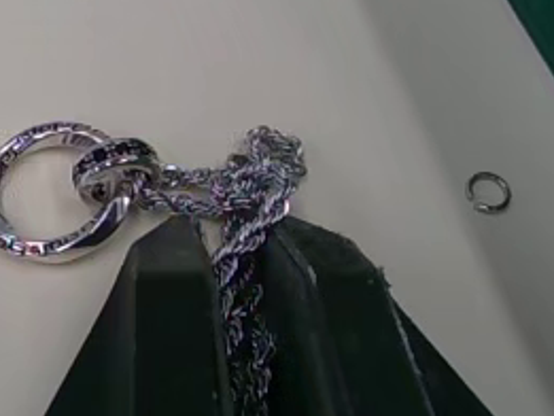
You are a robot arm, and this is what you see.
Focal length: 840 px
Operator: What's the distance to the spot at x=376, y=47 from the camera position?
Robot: 125 millimetres
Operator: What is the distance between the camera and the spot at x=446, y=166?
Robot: 114 millimetres
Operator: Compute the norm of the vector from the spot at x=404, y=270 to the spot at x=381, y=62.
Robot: 34 millimetres
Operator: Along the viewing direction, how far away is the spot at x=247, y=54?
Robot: 121 millimetres
